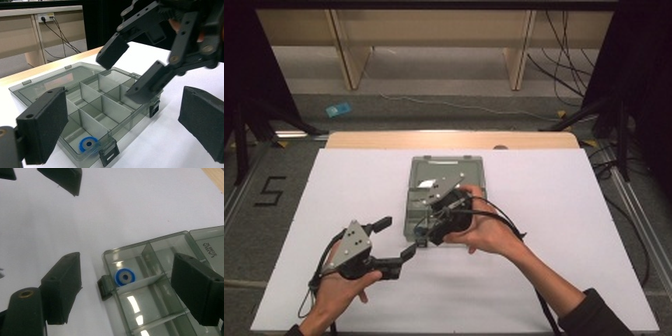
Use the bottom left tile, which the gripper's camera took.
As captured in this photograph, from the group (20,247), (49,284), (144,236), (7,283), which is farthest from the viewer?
(144,236)

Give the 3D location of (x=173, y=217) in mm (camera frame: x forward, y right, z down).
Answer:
(287, 116, -66)

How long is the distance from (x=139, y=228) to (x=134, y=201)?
0.206 ft

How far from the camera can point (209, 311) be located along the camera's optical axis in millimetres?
68

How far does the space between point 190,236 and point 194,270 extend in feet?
0.541

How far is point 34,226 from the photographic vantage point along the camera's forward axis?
24.6 cm

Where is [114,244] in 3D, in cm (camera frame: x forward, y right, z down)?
(24.7, 0.5, -1.3)

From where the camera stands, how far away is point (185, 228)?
278 millimetres

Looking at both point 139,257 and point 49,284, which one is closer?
point 49,284

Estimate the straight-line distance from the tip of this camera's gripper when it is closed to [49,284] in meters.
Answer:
0.062

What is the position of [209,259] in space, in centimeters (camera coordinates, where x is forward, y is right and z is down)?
(24.4, 15.8, 1.2)

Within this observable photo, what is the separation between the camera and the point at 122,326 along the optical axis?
0.190m

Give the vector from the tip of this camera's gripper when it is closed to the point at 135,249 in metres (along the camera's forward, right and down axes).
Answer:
(0.101, 0.024, -0.010)

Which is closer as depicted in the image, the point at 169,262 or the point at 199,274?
the point at 199,274

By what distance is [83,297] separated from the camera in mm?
203

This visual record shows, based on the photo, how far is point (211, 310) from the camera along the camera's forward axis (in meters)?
0.067

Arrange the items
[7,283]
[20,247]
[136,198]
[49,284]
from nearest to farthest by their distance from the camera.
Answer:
[49,284], [7,283], [20,247], [136,198]

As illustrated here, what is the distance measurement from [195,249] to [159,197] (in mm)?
142

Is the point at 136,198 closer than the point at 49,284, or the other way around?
the point at 49,284

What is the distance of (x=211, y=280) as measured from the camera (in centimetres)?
6.5

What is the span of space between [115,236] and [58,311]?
197 mm

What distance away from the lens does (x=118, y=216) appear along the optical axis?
27.4cm

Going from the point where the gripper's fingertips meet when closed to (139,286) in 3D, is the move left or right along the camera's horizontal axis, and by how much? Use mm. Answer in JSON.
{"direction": "right", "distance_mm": 28}

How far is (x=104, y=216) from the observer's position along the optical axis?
0.271 m

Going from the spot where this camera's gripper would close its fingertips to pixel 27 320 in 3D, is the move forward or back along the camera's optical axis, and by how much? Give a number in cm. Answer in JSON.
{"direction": "back", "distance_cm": 6.4}

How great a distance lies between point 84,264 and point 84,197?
137mm

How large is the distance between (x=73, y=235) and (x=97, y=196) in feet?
0.323
